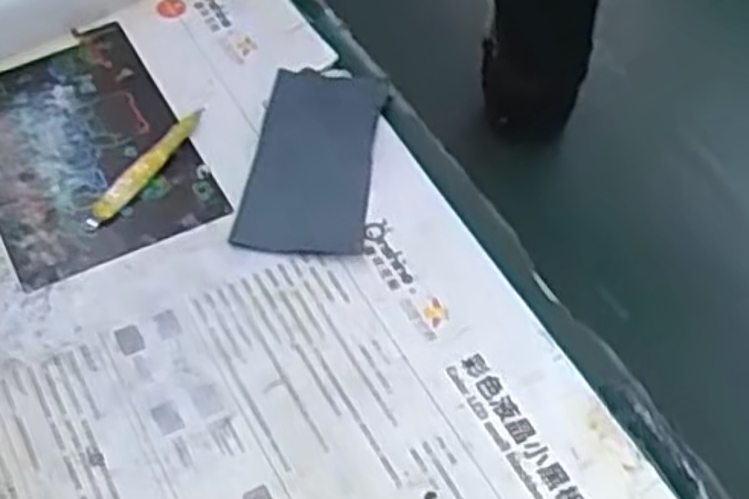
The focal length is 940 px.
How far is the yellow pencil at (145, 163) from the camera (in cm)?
63.5
